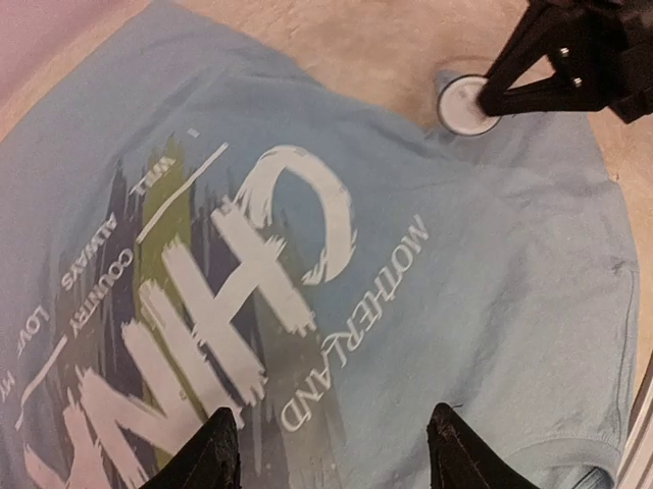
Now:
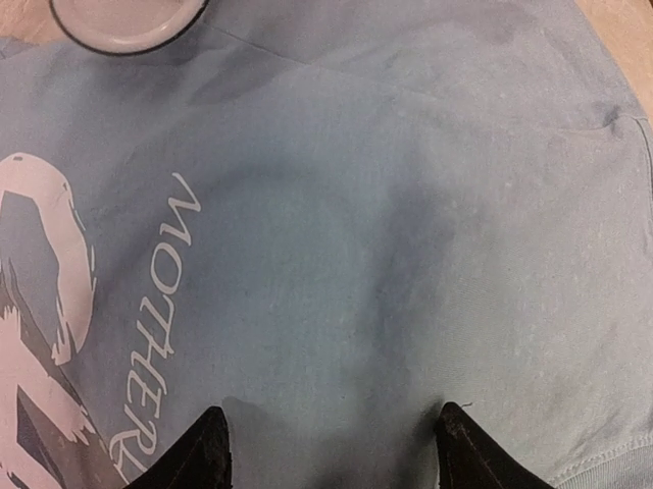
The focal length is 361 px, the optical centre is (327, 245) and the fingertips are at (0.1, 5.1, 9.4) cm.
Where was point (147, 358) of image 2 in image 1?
[375, 297]
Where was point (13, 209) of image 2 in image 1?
[293, 182]
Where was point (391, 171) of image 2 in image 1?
[511, 256]
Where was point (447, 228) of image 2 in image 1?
[526, 288]
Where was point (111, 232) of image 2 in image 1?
[372, 228]
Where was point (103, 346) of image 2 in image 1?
[346, 283]
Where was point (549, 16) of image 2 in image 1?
[606, 204]
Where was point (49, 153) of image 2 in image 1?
[335, 167]
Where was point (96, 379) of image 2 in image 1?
[332, 300]
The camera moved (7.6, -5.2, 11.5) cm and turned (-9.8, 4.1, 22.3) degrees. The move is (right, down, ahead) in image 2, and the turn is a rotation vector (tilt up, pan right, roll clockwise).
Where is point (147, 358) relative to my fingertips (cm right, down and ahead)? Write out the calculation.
In image 1: (375, 297)
Lens distortion: too large to triangulate
Depth by eye ≈ 10.4 cm
Right of the camera ≈ -5.9 cm
Down from the camera ≈ 3.7 cm
From the fingertips = (right, down, depth) - fingertips = (-5.9, 3.7, 10.4) - (0.1, 5.1, 9.4) = (-6.0, -1.4, 1.0) cm
Is that point where the fingertips would close? no
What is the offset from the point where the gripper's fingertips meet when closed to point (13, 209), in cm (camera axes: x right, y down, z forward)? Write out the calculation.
In image 1: (293, 182)
Lens distortion: too large to triangulate
Depth by eye ≈ 11.7 cm
Right of the camera ≈ -13.9 cm
Down from the camera ≈ -1.6 cm
From the fingertips = (right, down, depth) - fingertips = (-13.9, -1.6, 11.7) - (0.1, 5.1, 9.4) = (-14.0, -6.7, 2.3) cm
Is that point where the fingertips would close? no
